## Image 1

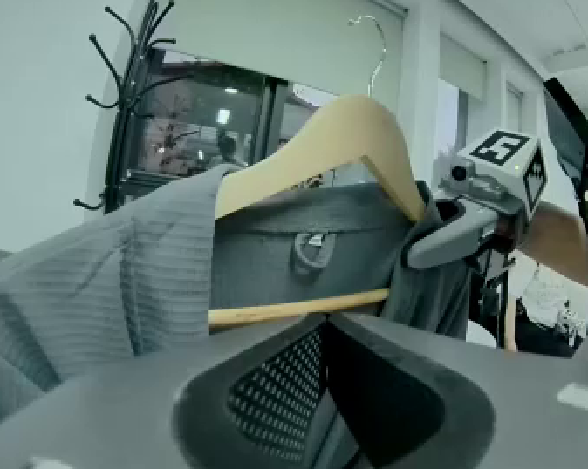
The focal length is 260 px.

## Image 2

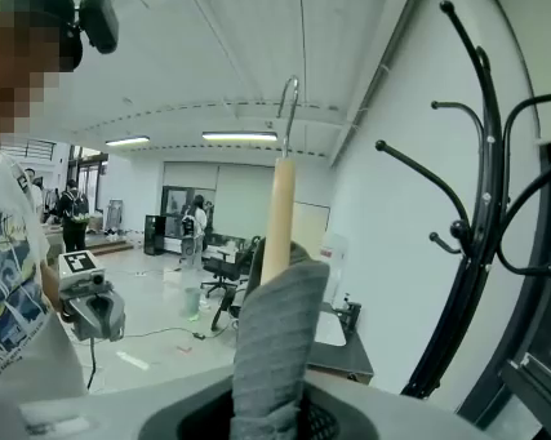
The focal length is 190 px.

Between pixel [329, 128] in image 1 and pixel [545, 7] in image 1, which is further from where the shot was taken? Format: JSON {"value": "pixel [545, 7] in image 1"}
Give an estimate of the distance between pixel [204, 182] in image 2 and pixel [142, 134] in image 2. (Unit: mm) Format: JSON {"value_mm": 1924}
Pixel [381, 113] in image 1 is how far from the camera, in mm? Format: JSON {"value_mm": 169}
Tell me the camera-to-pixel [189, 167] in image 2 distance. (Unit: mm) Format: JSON {"value_mm": 5080}
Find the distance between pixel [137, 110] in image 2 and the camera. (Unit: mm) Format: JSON {"value_mm": 2958}
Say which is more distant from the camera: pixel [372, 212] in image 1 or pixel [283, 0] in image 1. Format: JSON {"value": "pixel [283, 0] in image 1"}
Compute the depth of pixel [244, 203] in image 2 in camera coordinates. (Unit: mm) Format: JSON {"value_mm": 4944}
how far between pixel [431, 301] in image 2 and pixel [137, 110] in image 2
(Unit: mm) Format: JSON {"value_mm": 4496}
